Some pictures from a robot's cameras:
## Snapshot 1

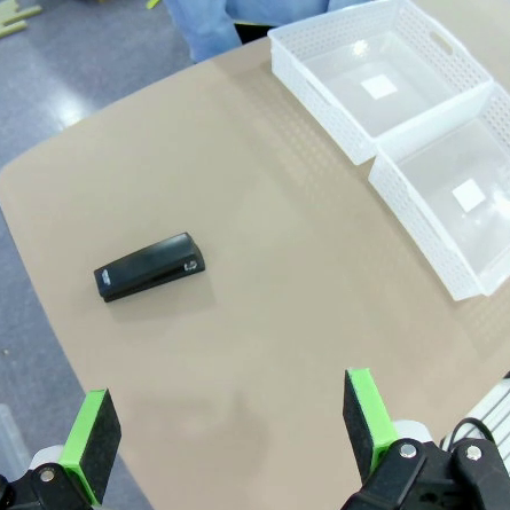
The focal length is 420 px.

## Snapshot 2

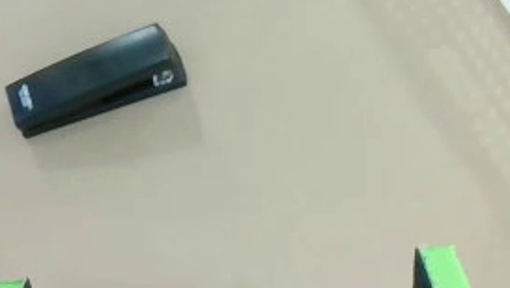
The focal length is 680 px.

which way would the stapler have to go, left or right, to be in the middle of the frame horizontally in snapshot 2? right
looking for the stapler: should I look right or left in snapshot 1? left
